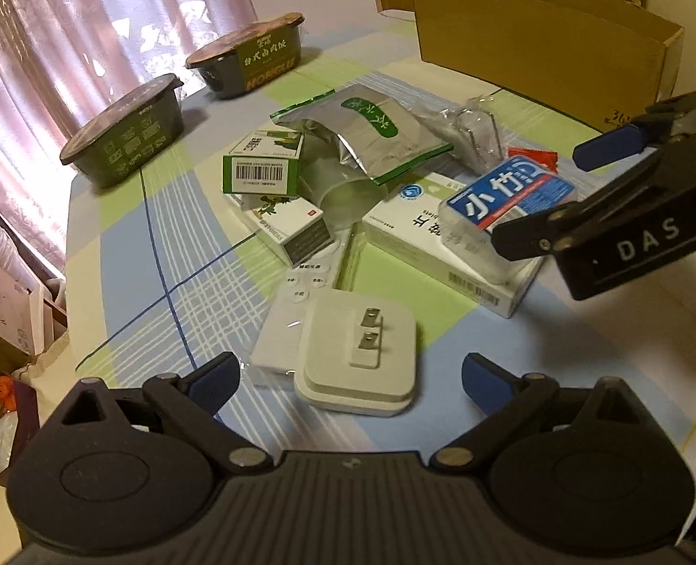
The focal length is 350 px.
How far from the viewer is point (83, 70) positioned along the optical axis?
856 millimetres

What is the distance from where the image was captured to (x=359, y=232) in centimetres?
27.4

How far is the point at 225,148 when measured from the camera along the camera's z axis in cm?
39.4

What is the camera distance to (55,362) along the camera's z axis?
0.611 m

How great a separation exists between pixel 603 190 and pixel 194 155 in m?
0.442

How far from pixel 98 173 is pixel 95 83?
1017mm

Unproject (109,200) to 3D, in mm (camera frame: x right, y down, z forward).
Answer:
(-330, -110, 396)

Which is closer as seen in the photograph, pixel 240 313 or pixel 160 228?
pixel 240 313

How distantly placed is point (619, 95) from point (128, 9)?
1.508m

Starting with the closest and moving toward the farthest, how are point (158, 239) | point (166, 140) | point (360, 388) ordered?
point (360, 388) → point (158, 239) → point (166, 140)

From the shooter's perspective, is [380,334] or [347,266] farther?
[347,266]

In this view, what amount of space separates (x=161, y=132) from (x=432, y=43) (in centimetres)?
40.1

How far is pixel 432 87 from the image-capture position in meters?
0.388

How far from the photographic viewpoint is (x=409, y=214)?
23.9 centimetres

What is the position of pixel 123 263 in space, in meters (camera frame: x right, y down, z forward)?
(-0.234, -0.018, 0.314)

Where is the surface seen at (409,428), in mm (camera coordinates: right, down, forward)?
(33, 81, 181)

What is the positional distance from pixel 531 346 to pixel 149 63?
5.042 ft

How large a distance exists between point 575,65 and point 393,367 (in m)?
0.347

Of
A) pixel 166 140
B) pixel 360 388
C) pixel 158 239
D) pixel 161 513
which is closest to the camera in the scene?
pixel 161 513

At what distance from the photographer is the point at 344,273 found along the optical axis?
252mm

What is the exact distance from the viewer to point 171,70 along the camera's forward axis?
3.662ft

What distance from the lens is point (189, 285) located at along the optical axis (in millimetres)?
278

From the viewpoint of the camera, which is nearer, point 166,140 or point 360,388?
point 360,388
